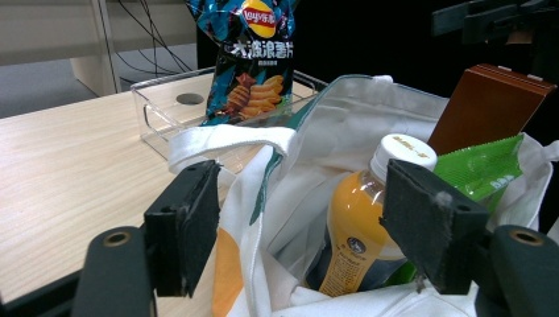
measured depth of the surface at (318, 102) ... 0.233 metres
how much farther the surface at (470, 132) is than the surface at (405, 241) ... 0.139 metres
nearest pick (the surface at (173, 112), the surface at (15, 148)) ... the surface at (15, 148)
